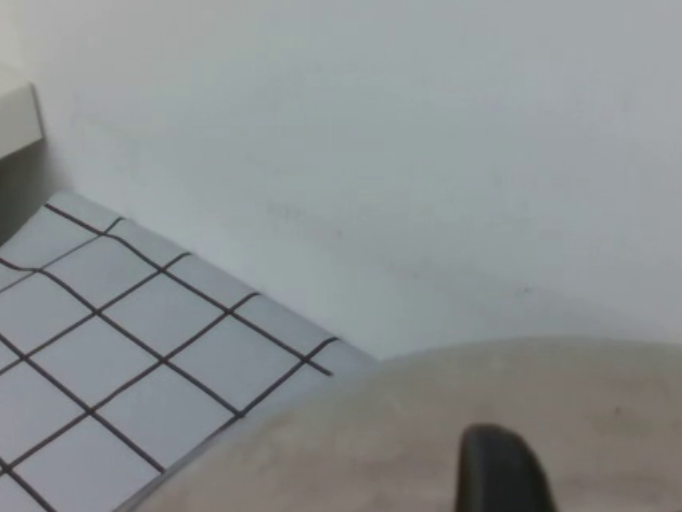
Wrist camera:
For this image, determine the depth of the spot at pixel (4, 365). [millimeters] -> Somewhere near 403 mm.
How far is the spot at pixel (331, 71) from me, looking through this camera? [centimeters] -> The spot at pixel (331, 71) sits about 33.7 cm away.
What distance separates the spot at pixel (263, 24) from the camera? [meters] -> Roughly 0.347 m.
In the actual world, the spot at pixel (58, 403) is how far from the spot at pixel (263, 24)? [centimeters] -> It comes to 17.1 cm.
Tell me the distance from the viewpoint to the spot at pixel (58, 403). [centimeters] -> Roughly 38.7 cm.
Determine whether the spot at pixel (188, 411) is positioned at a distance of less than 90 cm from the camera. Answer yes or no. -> yes
